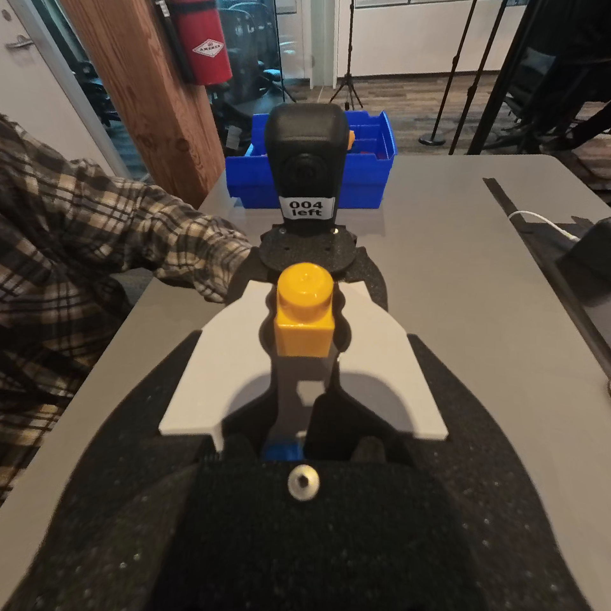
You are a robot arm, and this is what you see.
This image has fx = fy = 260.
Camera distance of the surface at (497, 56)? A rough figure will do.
about 359 cm
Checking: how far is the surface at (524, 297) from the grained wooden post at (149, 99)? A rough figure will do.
about 86 cm
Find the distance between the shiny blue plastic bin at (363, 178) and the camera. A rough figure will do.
about 44 cm
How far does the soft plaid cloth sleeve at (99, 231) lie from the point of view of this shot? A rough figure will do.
about 34 cm
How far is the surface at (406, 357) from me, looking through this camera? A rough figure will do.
about 8 cm
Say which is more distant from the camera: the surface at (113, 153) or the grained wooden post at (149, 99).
the surface at (113, 153)
